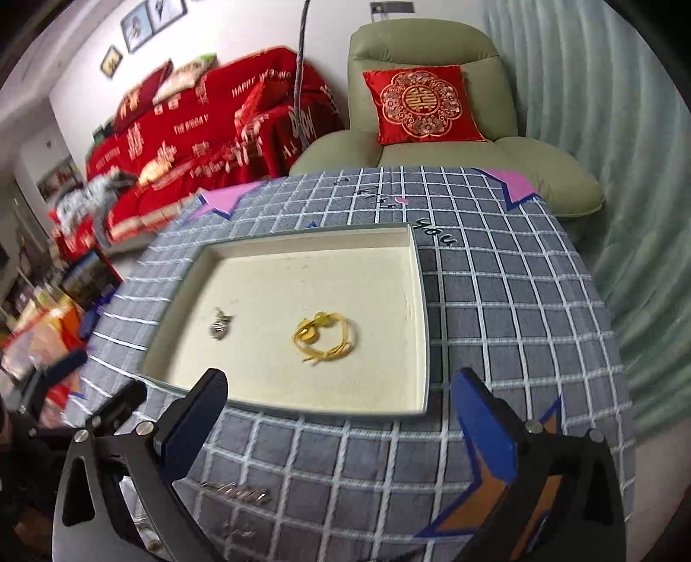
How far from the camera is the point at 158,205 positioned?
1.087 metres

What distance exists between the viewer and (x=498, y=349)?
21.1cm

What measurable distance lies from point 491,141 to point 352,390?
103.7cm

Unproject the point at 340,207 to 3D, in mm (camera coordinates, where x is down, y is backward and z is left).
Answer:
(-138, -401, -4)

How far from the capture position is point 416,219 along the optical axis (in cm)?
35.0

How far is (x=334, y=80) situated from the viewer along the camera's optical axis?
1.185 m

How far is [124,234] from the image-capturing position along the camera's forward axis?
48.30 inches

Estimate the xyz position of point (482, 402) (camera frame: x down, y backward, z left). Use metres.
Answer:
(0.037, -0.077, -0.050)

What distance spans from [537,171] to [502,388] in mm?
722

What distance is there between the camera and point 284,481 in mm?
173

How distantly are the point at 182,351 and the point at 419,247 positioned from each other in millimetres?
314

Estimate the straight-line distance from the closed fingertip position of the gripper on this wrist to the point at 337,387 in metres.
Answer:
0.099

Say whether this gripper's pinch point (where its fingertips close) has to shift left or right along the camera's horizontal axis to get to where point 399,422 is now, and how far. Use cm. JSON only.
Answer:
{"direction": "right", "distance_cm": 4.7}

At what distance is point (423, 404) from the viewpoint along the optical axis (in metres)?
0.167

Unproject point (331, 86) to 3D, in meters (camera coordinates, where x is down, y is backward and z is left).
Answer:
(-1.235, -1.216, 0.038)

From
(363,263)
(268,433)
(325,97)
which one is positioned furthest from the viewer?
(325,97)

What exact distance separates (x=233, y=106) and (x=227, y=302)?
1.515 meters

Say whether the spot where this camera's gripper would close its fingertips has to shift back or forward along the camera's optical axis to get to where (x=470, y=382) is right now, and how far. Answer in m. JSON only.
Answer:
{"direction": "back", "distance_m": 0.040}

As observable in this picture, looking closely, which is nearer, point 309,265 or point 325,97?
point 309,265

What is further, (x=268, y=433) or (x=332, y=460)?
(x=268, y=433)

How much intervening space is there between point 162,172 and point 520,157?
190.1 cm

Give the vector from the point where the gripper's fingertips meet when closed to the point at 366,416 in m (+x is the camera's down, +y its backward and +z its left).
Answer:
(0.049, -0.045, -0.019)

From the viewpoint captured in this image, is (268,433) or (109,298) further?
(109,298)

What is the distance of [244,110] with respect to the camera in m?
0.902

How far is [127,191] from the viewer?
128.2 cm

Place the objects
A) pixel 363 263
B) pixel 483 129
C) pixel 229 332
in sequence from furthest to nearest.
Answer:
pixel 483 129 → pixel 363 263 → pixel 229 332

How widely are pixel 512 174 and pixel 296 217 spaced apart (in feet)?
1.404
